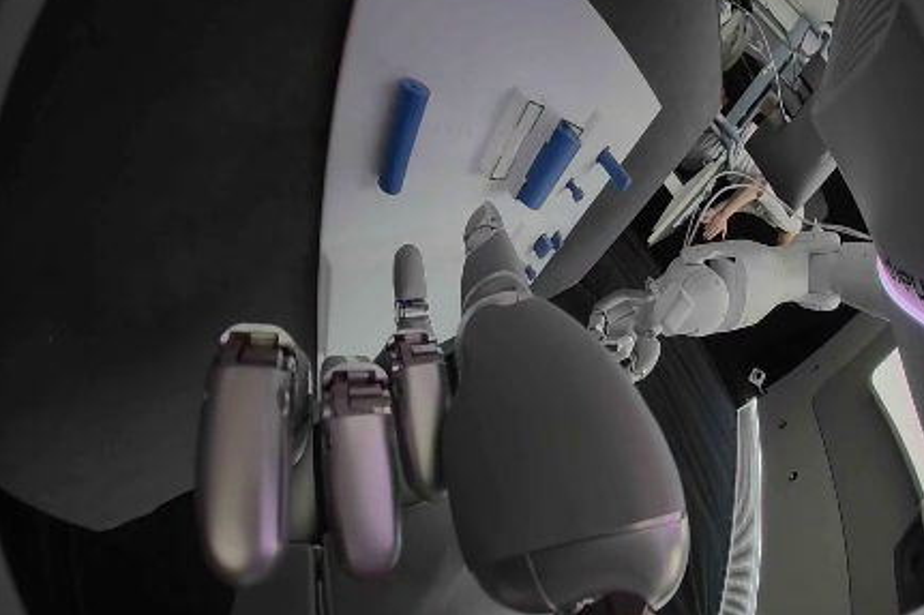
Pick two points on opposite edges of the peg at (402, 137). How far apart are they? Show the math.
Real size ≈ 5.1 cm
Edge pixels: (389, 194), (416, 79)
Size in pixels = √((416 − 389)² + (194 − 79)²) = 118 px
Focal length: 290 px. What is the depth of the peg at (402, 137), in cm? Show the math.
Distance from the camera = focal length × real size / size in pixels = 290 × 5.1 / 118 = 12.5 cm
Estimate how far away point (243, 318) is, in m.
0.165
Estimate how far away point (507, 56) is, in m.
0.140
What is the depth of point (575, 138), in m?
0.192
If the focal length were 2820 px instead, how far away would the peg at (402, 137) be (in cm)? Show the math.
Distance from the camera = focal length × real size / size in pixels = 2820 × 5.1 / 118 = 121.9 cm
